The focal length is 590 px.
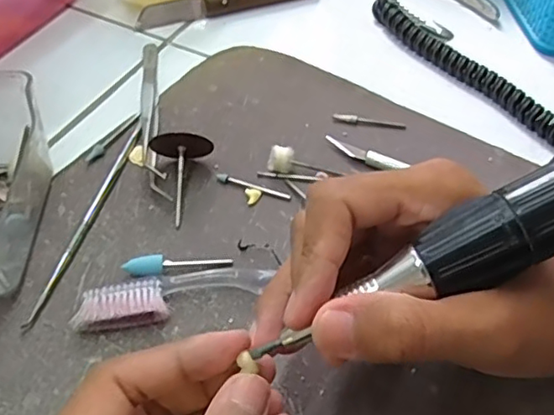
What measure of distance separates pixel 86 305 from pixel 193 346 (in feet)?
0.29

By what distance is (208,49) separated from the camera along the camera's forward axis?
403mm

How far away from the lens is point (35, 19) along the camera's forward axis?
40.8cm

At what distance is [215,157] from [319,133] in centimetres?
6.3

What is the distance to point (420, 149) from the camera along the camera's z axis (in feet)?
1.10

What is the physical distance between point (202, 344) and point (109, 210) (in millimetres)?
134

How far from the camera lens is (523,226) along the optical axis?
17.9 centimetres

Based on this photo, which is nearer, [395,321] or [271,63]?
[395,321]

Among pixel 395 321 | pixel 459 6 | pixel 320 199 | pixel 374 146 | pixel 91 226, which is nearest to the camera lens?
pixel 395 321

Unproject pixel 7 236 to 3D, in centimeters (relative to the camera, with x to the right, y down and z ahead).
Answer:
(-13.1, 1.4, 29.4)

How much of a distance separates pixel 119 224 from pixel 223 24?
187mm

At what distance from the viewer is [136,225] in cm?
30.2

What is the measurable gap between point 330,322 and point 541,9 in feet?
1.02

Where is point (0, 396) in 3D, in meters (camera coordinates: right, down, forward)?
(-0.112, 0.076, 0.249)

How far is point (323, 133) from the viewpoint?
34.5 cm

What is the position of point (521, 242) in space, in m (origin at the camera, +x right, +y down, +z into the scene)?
(0.076, 0.011, 0.179)

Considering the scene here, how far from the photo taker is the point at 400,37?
0.40 metres

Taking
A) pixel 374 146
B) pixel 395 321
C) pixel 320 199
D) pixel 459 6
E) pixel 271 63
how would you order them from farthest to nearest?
pixel 459 6
pixel 271 63
pixel 374 146
pixel 320 199
pixel 395 321

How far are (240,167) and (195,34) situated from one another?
136mm

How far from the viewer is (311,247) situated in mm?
193

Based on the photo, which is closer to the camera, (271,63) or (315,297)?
(315,297)

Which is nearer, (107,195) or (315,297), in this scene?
(315,297)

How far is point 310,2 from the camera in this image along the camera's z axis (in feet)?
1.43
